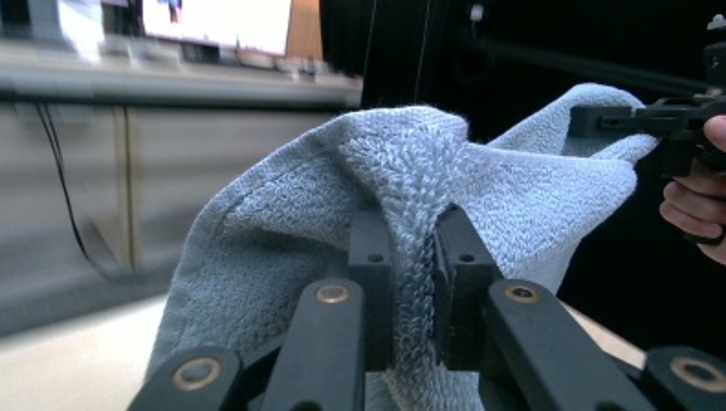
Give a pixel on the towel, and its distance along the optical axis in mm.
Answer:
(409,186), 106 mm

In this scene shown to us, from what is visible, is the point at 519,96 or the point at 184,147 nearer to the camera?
the point at 519,96

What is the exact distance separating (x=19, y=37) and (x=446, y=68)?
1.378m

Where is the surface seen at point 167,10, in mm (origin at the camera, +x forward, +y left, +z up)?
(1249, 614, 614)

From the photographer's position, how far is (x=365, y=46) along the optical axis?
1.527 meters

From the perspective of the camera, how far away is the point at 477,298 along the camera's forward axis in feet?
0.263

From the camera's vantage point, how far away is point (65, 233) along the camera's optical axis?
139.3 centimetres

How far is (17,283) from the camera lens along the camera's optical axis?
4.364ft

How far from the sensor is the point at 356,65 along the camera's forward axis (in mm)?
1575

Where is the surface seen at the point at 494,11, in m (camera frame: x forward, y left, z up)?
(1.355, -0.450, 0.664)

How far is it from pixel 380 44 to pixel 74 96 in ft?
3.251

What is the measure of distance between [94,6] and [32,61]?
451 mm

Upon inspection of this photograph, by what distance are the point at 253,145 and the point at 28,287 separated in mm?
913

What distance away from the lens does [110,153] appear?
4.255 feet

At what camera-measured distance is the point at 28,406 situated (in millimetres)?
335

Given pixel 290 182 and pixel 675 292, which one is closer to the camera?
pixel 290 182

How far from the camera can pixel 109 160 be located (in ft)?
4.271

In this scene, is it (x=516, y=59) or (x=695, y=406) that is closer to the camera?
(x=695, y=406)
